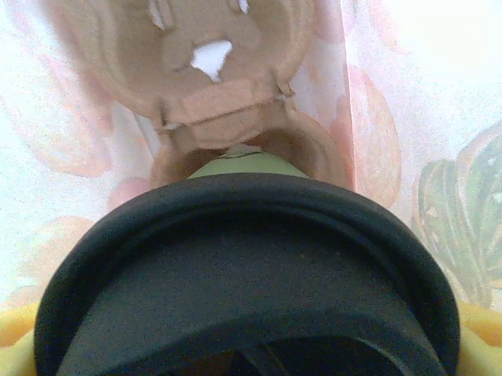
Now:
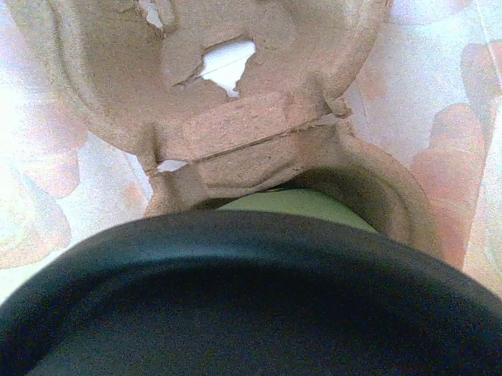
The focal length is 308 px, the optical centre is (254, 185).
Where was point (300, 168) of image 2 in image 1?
moved
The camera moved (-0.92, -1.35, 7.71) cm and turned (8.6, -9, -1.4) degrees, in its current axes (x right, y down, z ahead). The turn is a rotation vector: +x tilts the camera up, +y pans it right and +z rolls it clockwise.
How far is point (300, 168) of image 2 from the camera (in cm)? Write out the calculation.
Same point in image 1: it moved, so can't triangulate
Depth by eye ≈ 10.0 cm
